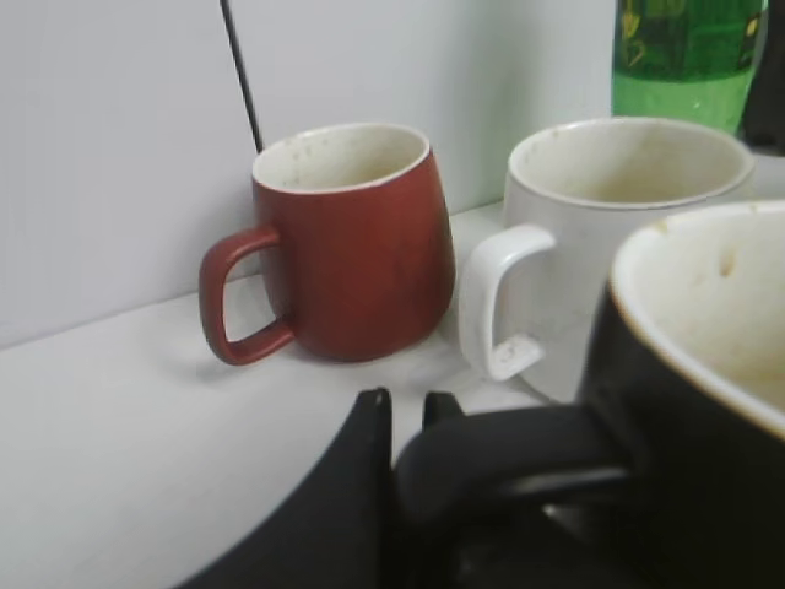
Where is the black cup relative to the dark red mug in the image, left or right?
right
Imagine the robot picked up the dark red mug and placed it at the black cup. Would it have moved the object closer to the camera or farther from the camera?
closer
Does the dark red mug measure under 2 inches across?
no
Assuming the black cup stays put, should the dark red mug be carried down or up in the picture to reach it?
down
